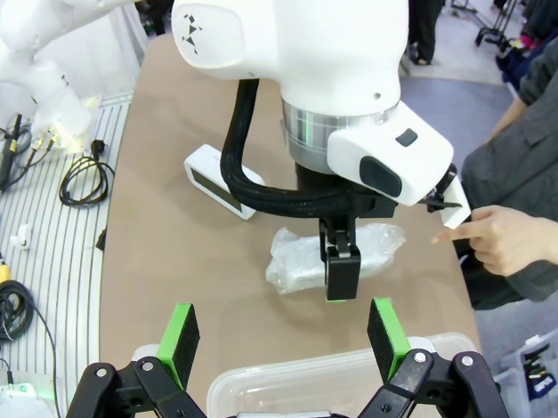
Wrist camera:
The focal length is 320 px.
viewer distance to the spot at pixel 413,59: 216.9 cm
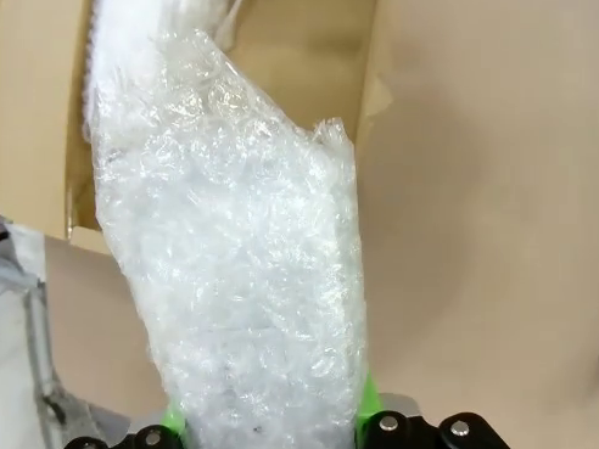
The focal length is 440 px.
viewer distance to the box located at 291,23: 30.4 cm
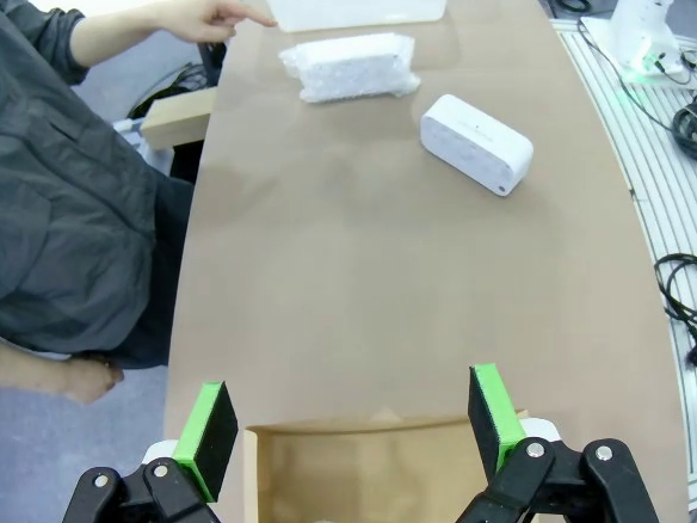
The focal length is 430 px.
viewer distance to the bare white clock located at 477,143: 46.8 cm
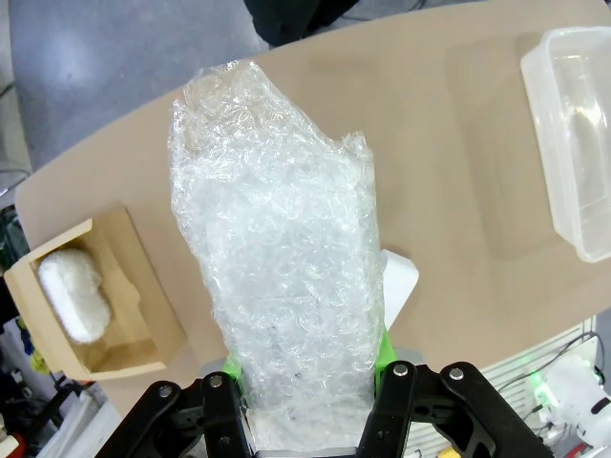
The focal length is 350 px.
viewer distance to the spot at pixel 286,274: 10.9 cm
